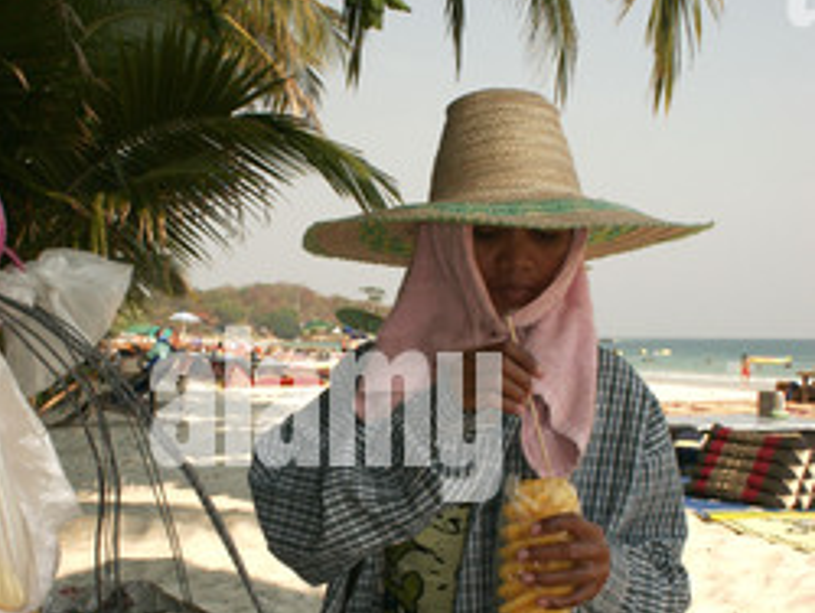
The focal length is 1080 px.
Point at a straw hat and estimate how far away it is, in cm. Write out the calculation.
Location: (497, 187)
Edge pixels: (304, 236), (709, 226)
Size in the image = sqrt((709 - 304)^2 + (236 - 226)^2) = 405 px
Real size ≈ 46.2 cm
Depth = focal length * real size / size in the image = 1080 * 46.2 / 405 = 123.2 cm
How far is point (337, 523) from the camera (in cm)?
114.3
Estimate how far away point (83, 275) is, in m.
1.118
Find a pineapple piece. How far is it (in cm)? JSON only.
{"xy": [516, 539], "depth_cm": 103.8}
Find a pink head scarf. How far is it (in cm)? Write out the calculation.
Location: (477, 321)
Edge pixels: (405, 278), (591, 405)
Size in the image = sqrt((591 - 405)^2 + (405 - 278)^2) = 225 px
Real size ≈ 25.1 cm
Depth = focal length * real size / size in the image = 1080 * 25.1 / 225 = 120.5 cm
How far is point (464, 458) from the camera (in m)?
1.124
